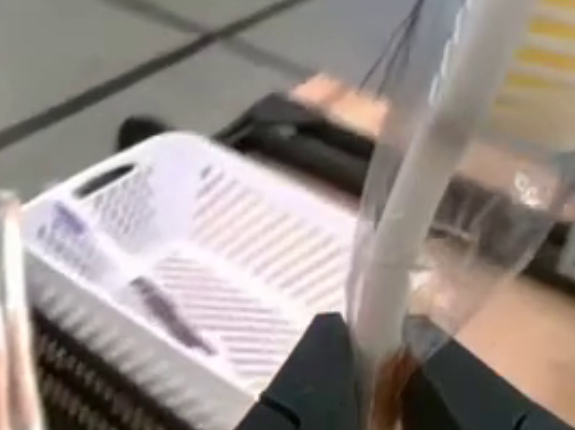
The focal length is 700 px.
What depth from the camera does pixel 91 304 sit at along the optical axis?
0.337 metres

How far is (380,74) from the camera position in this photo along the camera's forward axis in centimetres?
278.4

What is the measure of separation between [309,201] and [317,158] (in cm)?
16.8

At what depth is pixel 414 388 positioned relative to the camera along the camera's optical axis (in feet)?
0.276

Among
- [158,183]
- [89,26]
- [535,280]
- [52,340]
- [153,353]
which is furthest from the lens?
[89,26]

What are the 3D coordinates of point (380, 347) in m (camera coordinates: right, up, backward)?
(0.012, -0.017, -0.090)

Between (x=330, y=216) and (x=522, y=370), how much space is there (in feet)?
0.557

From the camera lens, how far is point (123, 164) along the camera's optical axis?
434 millimetres

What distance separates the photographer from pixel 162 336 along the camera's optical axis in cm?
32.2

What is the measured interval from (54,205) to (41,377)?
0.305ft

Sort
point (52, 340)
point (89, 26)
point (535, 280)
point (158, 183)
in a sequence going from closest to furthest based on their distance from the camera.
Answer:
point (52, 340) → point (158, 183) → point (535, 280) → point (89, 26)

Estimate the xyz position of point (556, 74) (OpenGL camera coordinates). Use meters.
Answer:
(0.030, 0.016, -0.077)

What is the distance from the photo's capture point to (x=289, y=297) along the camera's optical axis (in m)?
0.467

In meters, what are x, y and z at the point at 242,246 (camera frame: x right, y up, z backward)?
(-0.030, -0.021, -0.477)

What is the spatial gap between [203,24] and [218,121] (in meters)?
0.751

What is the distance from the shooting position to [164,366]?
32.9cm

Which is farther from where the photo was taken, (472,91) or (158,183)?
(158,183)

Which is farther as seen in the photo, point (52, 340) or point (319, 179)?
point (319, 179)

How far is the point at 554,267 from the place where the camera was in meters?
0.525

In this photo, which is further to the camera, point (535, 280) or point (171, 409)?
point (535, 280)

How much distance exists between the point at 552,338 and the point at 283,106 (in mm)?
311

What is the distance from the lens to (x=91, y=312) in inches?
13.40

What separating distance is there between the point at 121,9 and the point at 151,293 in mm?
2691
